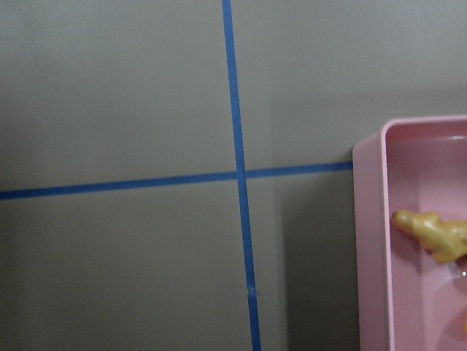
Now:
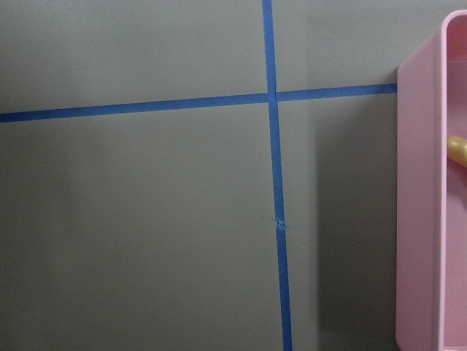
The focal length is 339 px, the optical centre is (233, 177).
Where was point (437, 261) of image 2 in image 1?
[386, 337]
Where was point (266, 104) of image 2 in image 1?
[236, 181]
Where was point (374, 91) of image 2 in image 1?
[333, 168]
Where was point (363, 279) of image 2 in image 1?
[329, 340]
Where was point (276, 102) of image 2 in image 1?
[244, 180]
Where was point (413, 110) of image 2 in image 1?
[364, 193]
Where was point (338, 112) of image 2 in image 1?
[301, 188]
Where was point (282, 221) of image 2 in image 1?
[253, 288]
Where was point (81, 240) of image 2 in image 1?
[63, 311]
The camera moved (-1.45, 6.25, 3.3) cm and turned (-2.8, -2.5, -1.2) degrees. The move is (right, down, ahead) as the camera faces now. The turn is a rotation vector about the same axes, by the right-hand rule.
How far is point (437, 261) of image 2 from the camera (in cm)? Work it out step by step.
Match in image 1: (386, 337)
Lens distortion: small
With the camera's turn undone = (386, 337) rotated by (2.8, 2.5, 1.2) degrees = (397, 323)
Shift in y = 323 - 261 = 62 px
Pixels from centre = 323 - 177 = 146 px
Depth = (focal length · move down - pixels from centre · move ahead) / shift = (339 · 6.25 - 146 · 3.3) / 62 = (2118.75 - 481.8) / 62 = 1636.95 / 62 = 26.4 cm
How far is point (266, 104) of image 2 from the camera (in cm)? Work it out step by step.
Match in image 1: (236, 181)
Lens distortion: small
With the camera's turn undone = (236, 181) rotated by (2.8, 2.5, 1.2) degrees = (251, 165)
Shift in y = 165 - 104 = 61 px
Pixels from centre = 165 - 177 = -12 px
Depth = (focal length · move down - pixels from centre · move ahead) / shift = (339 · 6.25 - (-12) · 3.3) / 61 = (2118.75 - (-39.6)) / 61 = 2158.35 / 61 = 35.4 cm
